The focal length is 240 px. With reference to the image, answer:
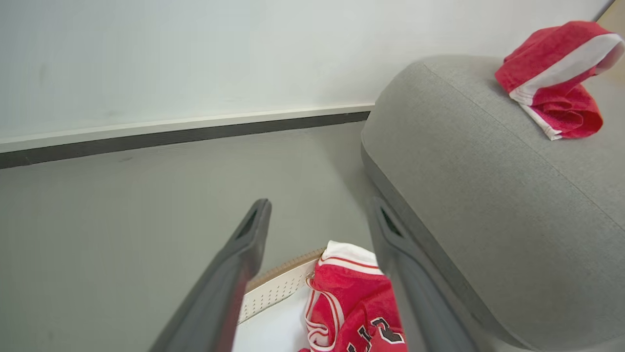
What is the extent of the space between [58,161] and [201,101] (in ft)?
1.104

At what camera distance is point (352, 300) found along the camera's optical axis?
14.35 inches

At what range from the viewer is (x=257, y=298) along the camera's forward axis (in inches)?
13.11

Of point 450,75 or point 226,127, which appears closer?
point 450,75

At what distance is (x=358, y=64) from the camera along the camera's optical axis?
0.682 m

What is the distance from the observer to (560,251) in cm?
30.6

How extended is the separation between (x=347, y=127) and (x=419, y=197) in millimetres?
432

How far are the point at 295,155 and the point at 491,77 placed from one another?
47.2 cm

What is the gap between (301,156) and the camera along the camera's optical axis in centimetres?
68.8

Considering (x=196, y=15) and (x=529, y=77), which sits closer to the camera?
(x=529, y=77)

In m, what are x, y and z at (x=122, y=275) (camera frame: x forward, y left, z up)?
(0.393, 0.327, -0.151)

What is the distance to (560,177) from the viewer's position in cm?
31.2

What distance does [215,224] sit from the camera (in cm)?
49.5

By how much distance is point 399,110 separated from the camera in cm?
48.8

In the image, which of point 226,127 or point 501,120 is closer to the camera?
point 501,120

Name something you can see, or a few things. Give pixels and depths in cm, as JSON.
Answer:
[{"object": "jersey", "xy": [357, 303], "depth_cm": 36.0}]

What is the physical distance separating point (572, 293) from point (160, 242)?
65.8 centimetres

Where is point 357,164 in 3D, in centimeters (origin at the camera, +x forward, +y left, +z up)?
(72.6, -13.3, 6.9)
